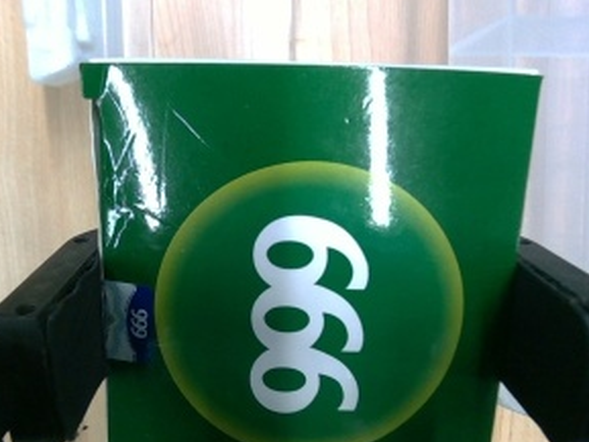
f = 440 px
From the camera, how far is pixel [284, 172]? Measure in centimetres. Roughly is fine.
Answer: About 8 centimetres.
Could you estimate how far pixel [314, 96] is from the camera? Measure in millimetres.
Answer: It's about 73 millimetres away.
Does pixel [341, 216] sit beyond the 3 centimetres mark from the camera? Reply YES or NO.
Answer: YES
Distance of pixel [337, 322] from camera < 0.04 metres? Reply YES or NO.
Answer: NO
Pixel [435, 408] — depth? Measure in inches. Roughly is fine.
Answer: That's 3 inches.
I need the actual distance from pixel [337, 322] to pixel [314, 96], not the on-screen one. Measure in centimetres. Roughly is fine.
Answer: approx 4 centimetres
